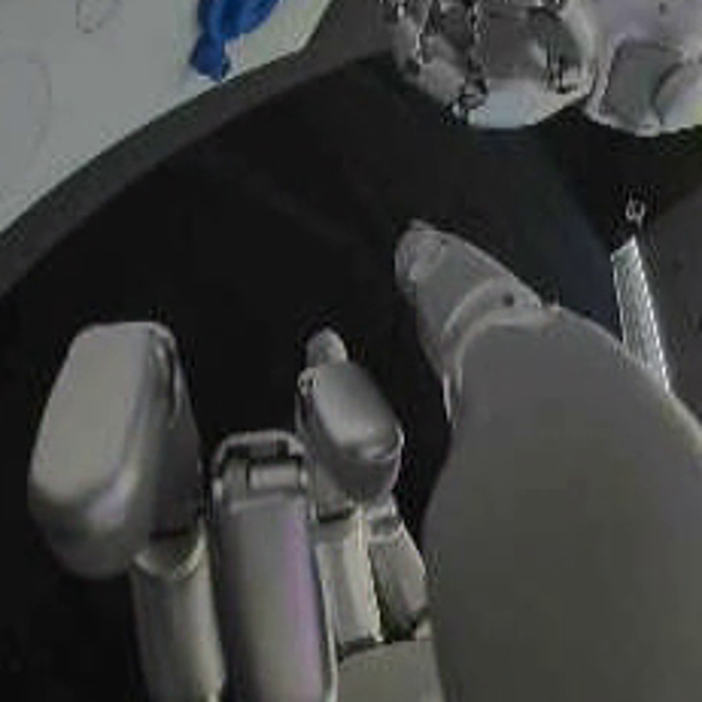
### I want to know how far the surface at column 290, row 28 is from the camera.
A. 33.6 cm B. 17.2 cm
A

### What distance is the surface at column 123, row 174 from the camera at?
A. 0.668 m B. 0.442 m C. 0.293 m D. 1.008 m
C

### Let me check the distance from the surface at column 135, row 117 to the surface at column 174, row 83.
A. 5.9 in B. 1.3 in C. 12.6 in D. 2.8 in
B

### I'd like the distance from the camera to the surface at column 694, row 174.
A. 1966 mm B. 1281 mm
A

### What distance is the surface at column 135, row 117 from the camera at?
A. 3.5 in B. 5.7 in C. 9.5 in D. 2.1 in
C

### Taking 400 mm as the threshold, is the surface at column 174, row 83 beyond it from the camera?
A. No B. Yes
A

